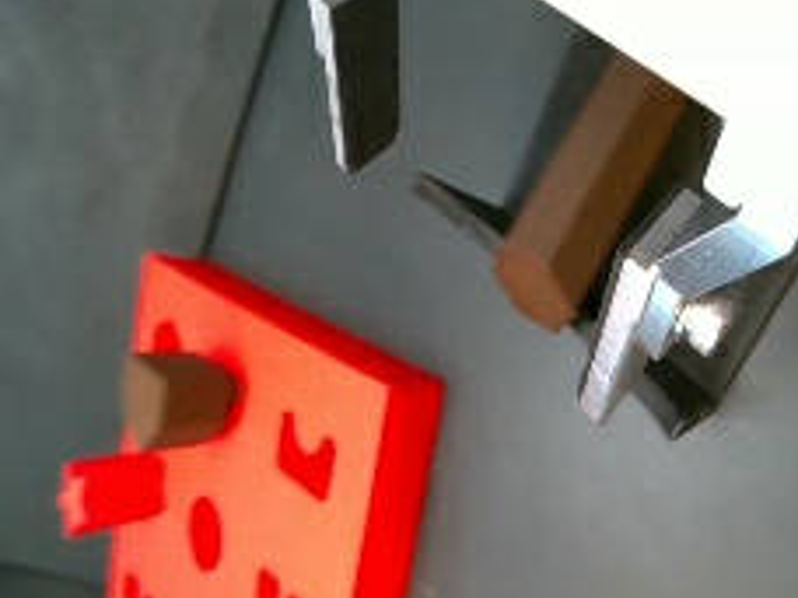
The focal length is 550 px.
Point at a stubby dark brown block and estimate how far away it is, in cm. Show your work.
Location: (166, 400)
Edge pixels: (124, 402), (232, 402)
Size in the image = 232 - 124 = 108 px
Actual size ~ 5.6 cm
Distance from the camera = focal length * actual size / size in the image = 550 * 5.6 / 108 = 28.5 cm
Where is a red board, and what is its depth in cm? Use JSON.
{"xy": [271, 571], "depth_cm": 32.2}
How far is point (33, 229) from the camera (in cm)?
39.2
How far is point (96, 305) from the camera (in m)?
0.418
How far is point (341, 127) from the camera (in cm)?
15.5
